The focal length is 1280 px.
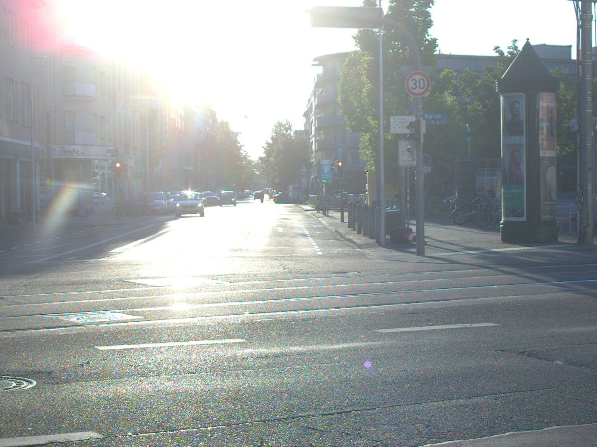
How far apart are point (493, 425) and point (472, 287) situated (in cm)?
1032

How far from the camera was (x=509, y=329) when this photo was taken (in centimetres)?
1335

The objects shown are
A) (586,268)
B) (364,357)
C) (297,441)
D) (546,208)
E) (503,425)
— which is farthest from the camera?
(546,208)

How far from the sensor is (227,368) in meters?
10.7

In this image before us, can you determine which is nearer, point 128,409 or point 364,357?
point 128,409

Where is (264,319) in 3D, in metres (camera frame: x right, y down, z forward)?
(-0.38, 1.07, 14.25)

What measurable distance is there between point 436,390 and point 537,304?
21.0 feet

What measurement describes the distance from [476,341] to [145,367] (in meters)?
3.46

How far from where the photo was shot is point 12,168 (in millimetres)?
57488

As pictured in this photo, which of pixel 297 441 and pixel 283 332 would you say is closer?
pixel 297 441

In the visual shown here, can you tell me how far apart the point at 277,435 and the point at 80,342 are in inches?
185

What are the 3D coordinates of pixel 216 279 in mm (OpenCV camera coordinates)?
(-1384, 943, 21576)

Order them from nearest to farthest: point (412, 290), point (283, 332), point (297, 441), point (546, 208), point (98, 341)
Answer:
point (297, 441)
point (98, 341)
point (283, 332)
point (412, 290)
point (546, 208)

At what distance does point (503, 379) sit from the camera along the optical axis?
10070mm

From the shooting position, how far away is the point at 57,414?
28.5 feet

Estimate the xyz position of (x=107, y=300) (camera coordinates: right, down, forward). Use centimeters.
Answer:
(-255, 102, 1712)

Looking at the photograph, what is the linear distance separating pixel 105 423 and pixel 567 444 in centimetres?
290

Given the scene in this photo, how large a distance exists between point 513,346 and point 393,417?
369cm

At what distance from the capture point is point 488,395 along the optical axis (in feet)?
30.9

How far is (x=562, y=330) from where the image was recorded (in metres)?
13.3

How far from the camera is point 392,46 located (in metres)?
38.6

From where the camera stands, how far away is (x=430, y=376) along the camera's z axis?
33.6 ft

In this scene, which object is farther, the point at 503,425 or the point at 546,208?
the point at 546,208
